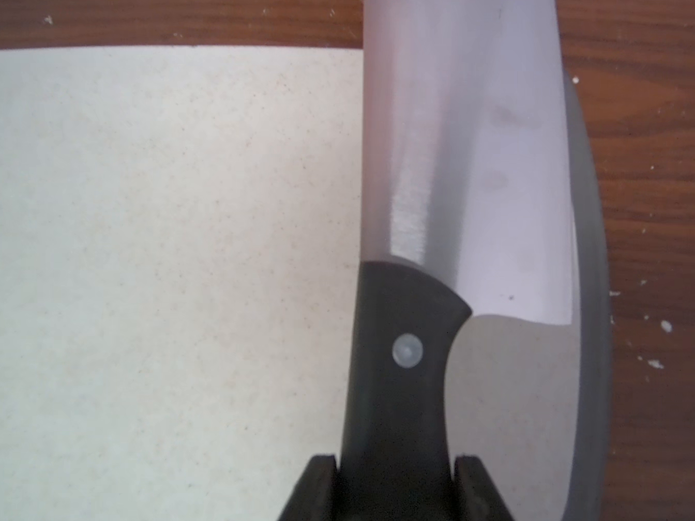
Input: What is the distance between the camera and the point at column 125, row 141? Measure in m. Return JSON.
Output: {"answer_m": 0.186}
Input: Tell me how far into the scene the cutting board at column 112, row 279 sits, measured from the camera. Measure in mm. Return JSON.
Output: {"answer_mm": 171}
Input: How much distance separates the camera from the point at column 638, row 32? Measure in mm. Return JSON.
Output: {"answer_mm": 159}
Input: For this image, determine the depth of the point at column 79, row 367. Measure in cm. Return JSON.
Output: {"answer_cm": 16.5}
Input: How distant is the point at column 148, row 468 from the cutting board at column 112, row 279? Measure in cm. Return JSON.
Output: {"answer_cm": 7.9}
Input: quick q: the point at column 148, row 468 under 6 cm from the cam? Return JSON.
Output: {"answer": false}
